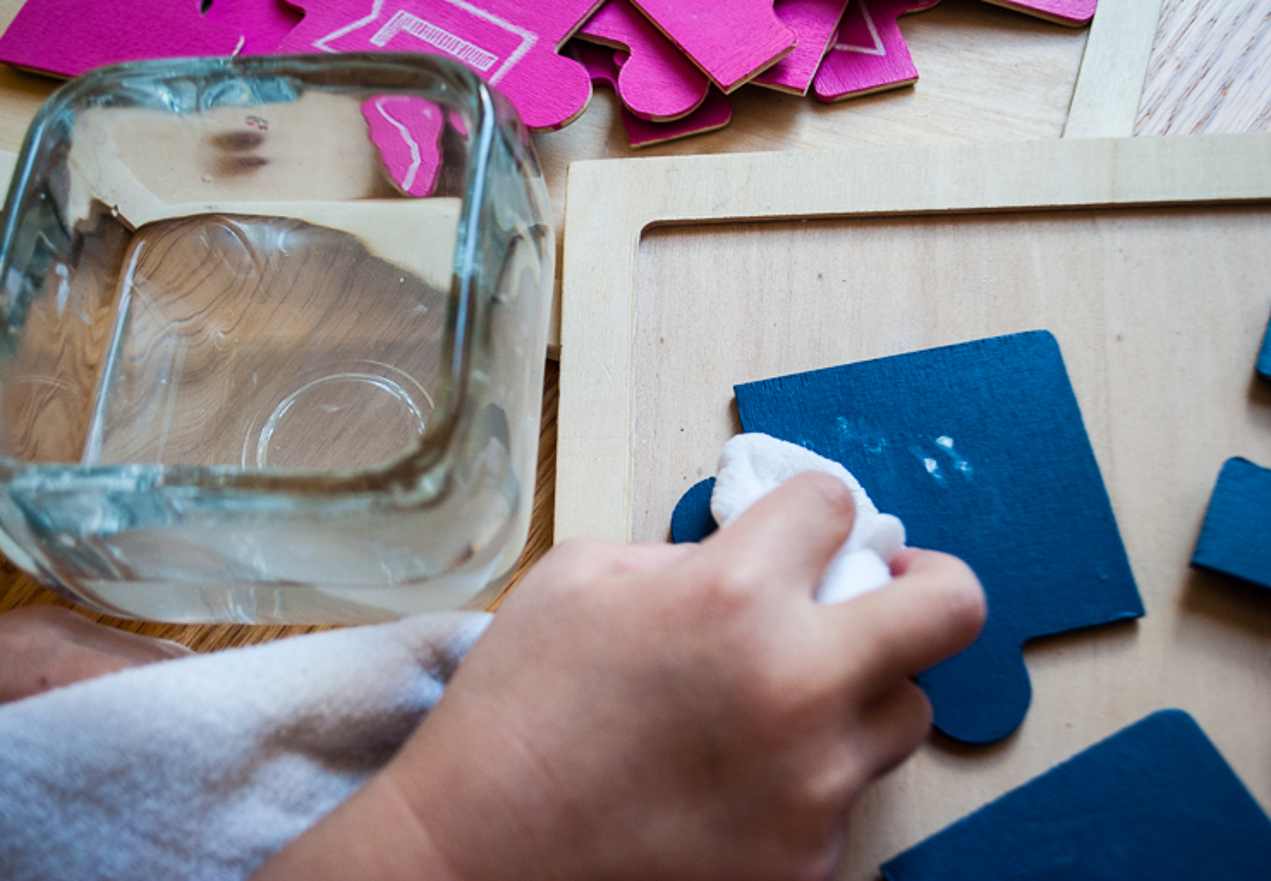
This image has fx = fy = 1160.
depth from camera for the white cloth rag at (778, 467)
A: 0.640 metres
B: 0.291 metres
B
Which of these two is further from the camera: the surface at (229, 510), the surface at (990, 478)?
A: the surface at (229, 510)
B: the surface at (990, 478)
B
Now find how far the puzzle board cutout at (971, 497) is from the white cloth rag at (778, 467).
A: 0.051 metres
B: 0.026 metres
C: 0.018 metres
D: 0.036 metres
A
